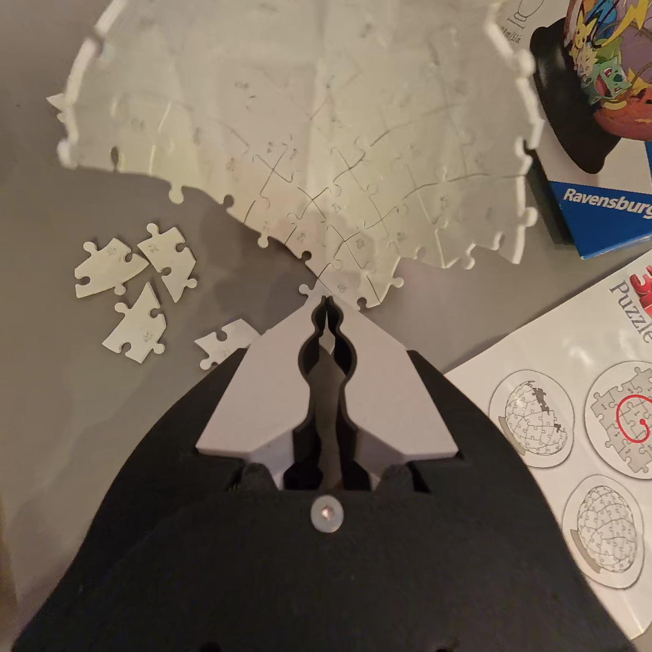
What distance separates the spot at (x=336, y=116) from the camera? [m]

About 0.105 metres.

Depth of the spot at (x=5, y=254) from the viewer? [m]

About 0.154 metres.

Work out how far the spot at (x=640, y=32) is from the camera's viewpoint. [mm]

About 114 millimetres.

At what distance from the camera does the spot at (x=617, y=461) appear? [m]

About 0.150 metres.

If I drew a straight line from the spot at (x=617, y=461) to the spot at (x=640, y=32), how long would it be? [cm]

About 20.2 centimetres.

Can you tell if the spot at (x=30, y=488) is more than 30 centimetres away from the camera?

No.

